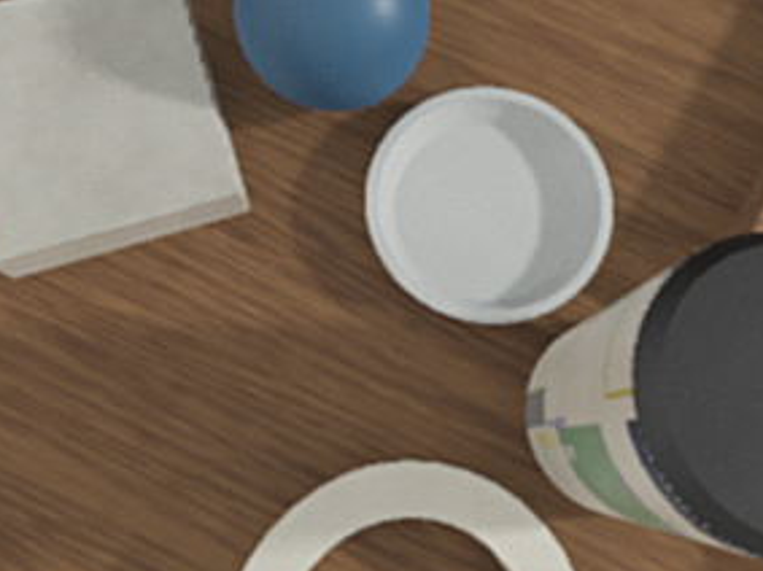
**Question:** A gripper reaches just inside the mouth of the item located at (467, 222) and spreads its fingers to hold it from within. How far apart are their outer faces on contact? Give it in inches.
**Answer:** 3.2 in

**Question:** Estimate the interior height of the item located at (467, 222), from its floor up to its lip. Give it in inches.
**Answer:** 0.4 in

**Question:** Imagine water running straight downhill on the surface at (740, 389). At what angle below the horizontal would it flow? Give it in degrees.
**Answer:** 0 degrees

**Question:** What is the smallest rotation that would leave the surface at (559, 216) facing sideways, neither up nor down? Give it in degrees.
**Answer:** 90 degrees

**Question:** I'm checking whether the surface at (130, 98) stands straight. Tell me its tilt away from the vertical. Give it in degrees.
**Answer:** 90 degrees

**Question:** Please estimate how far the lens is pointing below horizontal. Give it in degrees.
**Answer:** 78 degrees

